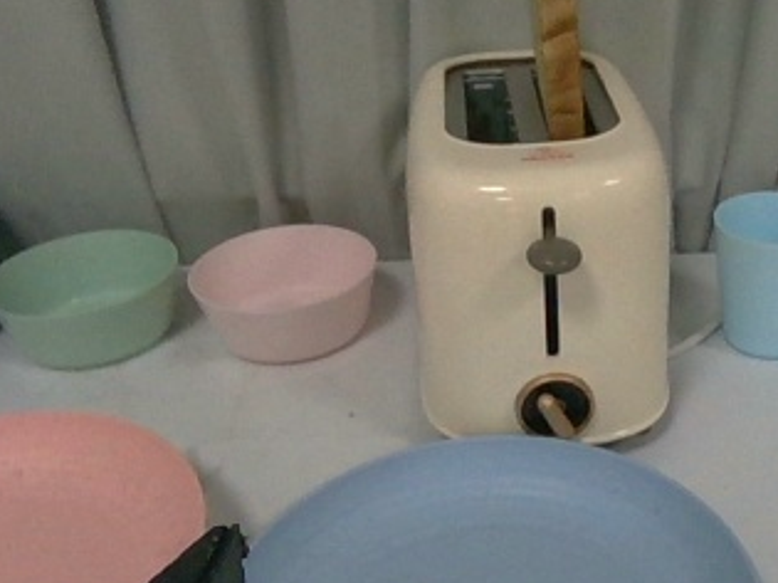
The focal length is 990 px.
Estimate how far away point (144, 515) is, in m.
0.47
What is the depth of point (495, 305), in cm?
46.5
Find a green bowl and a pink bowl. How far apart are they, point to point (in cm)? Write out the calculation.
Green bowl: pixel (77, 317), depth ≈ 58.3 cm
Pink bowl: pixel (255, 275), depth ≈ 67.0 cm
Gap in the image plane ≈ 8.7 cm
Depth gap = 67.0 - 58.3 = 8.7 cm
Total distance = sqrt(gap in the image plane^2 + depth gap^2) = sqrt(8.7^2 + 8.7^2) = 12.3 cm
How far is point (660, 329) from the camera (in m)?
0.50
